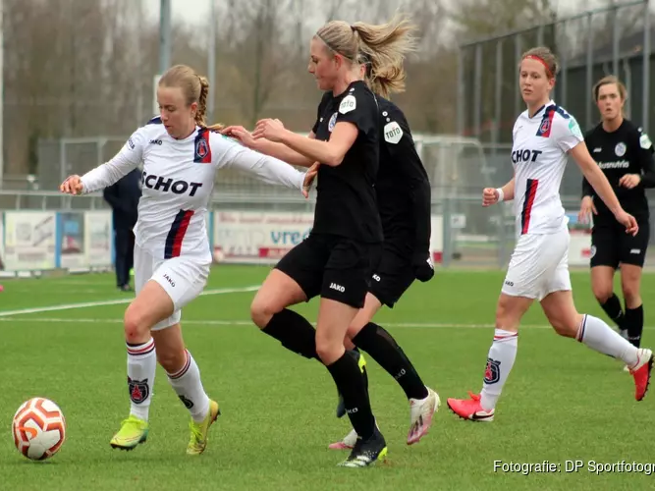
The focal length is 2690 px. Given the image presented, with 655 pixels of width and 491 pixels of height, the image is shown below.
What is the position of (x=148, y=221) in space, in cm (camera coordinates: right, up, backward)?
(-94, 13, -1414)

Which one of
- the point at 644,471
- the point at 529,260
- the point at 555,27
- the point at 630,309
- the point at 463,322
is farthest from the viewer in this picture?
the point at 555,27

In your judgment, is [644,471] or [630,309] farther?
[630,309]

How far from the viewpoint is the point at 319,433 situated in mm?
15352

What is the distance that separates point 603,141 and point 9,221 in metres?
23.4

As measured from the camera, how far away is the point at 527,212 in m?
16.9

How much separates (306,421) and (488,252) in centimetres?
4018

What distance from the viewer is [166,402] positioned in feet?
58.3

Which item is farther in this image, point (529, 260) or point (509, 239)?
point (509, 239)

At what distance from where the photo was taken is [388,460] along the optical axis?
13.7 meters

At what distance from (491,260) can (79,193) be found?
4232cm

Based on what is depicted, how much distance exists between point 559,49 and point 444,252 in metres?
24.3

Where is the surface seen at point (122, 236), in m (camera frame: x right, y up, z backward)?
(-3.07, 0.14, -40.31)

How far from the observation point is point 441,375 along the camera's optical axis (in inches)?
834

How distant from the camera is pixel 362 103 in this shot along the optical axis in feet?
42.7

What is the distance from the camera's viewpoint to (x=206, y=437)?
14.3 metres

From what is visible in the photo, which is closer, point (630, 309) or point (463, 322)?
point (630, 309)

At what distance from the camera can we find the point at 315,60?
1319cm

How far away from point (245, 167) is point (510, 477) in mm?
2423

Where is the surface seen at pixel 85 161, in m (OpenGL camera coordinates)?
(-6.40, 2.23, -71.44)

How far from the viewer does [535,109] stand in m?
17.0

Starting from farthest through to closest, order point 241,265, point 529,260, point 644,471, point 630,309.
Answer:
point 241,265 → point 630,309 → point 529,260 → point 644,471

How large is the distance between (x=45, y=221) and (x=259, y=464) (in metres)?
33.4
